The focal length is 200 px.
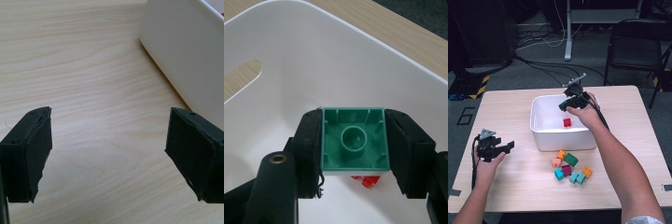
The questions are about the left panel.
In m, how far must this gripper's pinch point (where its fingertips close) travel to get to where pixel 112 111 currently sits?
0.078

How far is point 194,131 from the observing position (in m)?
0.083

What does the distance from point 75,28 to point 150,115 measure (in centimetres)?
14.6

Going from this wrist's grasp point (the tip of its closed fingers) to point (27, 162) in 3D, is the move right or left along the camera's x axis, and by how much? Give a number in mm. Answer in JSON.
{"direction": "left", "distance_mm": 28}

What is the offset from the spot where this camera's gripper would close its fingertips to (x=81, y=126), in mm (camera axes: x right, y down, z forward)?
(-26, 5, 61)

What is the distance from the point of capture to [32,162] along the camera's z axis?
0.236ft

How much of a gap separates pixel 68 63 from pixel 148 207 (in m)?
0.155

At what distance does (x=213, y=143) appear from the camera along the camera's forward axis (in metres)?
0.073

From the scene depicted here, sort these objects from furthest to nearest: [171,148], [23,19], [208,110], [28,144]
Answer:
[23,19]
[208,110]
[171,148]
[28,144]

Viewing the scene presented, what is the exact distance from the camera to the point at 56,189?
142 millimetres

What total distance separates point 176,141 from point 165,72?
0.445 feet

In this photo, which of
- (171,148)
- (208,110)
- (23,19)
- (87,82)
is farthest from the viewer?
(23,19)

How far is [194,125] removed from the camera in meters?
0.085

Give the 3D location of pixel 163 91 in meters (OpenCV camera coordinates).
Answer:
(0.054, -0.022, 0.220)

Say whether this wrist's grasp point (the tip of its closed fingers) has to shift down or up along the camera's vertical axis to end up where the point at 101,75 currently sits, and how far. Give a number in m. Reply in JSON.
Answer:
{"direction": "up", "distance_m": 0.047}

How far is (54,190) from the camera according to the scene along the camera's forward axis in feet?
0.463

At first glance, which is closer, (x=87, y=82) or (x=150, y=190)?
(x=150, y=190)

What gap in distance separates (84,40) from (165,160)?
162mm

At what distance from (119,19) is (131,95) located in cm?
13.5

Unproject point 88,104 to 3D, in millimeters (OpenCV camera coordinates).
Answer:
(-22, -7, 190)

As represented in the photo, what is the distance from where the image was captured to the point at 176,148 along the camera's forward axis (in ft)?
0.317

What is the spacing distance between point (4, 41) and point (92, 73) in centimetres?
10.5

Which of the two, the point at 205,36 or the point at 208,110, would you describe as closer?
the point at 205,36

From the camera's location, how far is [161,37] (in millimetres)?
209

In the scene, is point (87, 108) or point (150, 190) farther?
point (87, 108)

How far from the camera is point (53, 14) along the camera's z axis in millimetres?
258

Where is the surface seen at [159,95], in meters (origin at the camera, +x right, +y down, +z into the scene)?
(0.048, -0.017, 0.215)
